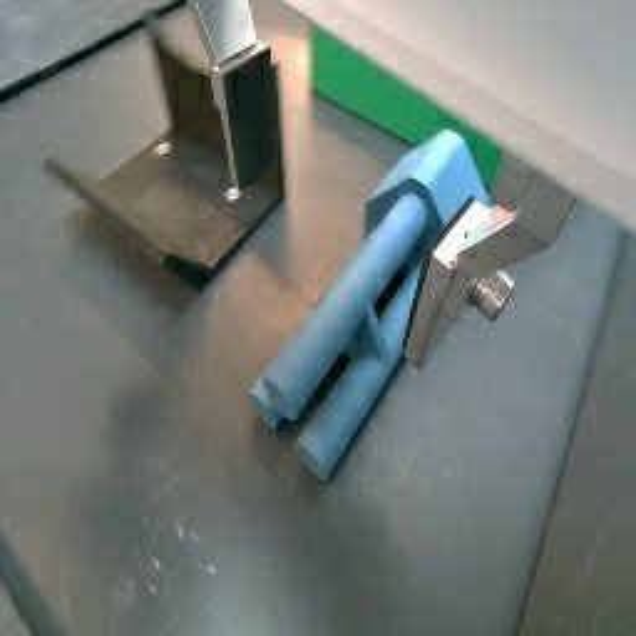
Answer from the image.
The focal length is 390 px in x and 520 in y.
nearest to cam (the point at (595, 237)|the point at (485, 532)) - The point at (485, 532).
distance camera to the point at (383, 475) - 18 cm.
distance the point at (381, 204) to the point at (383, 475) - 11 cm.
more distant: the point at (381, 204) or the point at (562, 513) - The point at (381, 204).
